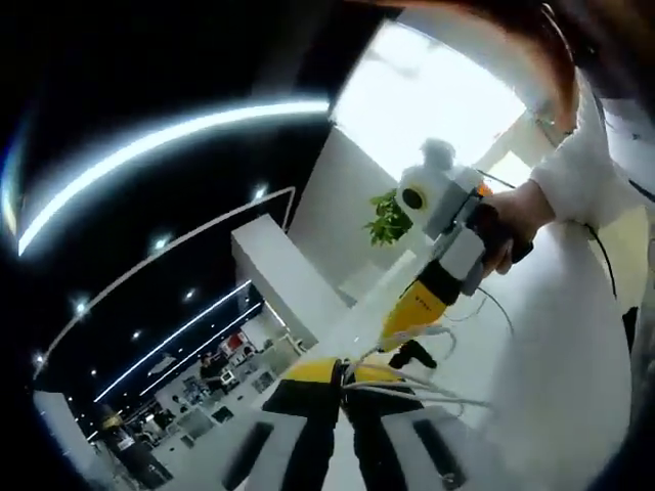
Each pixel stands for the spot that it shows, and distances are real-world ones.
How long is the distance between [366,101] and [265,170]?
1.535 meters

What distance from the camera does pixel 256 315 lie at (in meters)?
5.260

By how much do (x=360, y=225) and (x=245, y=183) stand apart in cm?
166.6

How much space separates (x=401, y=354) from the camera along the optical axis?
0.271 metres

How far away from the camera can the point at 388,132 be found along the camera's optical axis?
6.984 ft

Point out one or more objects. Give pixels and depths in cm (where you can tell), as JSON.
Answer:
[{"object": "white earphone wires", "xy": [413, 387]}, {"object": "green plant", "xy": [390, 218], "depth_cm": 91.5}]

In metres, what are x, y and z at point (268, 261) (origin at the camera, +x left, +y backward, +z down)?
(0.934, -2.793, 0.041)

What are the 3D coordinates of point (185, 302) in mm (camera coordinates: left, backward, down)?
(2807, -3190, 808)

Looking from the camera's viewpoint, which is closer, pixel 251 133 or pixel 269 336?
pixel 251 133

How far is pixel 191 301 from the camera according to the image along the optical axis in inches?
130.80

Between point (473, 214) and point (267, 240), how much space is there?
117.78 inches

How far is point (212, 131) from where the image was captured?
5.044 feet

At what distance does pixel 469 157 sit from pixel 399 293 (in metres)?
1.935

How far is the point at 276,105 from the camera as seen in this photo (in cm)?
161.6

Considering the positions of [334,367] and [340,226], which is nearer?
[334,367]

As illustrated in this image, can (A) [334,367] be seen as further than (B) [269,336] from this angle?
No

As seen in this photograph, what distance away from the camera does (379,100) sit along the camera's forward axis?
6.445ft

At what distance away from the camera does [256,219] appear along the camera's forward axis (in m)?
3.009
